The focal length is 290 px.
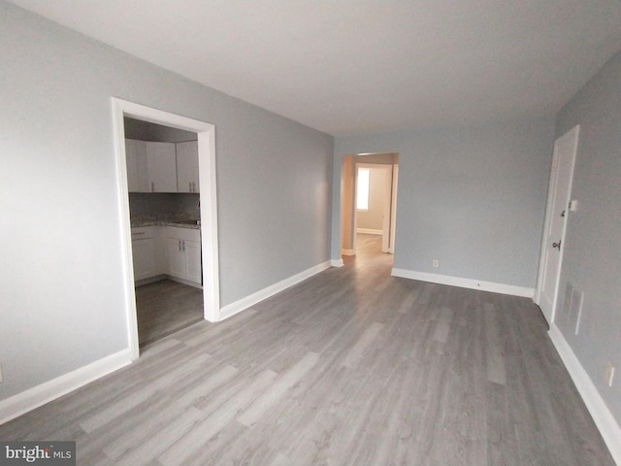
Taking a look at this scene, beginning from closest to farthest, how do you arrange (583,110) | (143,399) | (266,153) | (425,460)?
1. (425,460)
2. (143,399)
3. (583,110)
4. (266,153)

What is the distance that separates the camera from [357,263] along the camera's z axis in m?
5.96

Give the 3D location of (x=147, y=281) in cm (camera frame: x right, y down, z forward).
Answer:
(-250, 73, 436)

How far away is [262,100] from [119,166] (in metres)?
1.73

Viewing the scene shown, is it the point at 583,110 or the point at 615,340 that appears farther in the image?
the point at 583,110

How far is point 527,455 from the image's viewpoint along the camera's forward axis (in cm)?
160

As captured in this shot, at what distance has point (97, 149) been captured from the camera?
207 cm

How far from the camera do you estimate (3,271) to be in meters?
1.72

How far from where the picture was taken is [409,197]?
189 inches

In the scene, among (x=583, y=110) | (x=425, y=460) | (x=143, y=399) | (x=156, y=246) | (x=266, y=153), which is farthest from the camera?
(x=156, y=246)

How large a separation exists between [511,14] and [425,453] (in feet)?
8.37

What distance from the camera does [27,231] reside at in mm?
1794

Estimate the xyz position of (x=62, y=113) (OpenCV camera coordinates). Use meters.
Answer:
(-1.64, -0.79, 1.89)

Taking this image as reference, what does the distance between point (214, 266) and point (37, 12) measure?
225 cm

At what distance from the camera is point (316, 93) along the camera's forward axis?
3.00 metres

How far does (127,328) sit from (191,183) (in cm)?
250

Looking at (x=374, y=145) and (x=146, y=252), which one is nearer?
(x=146, y=252)

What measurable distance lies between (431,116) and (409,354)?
2995 millimetres

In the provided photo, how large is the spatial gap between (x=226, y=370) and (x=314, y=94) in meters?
2.78

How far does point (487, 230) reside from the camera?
425 cm

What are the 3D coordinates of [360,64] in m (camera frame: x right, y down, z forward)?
(0.40, -1.36, 2.30)

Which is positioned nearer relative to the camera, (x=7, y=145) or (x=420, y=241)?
(x=7, y=145)

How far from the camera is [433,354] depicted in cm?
260
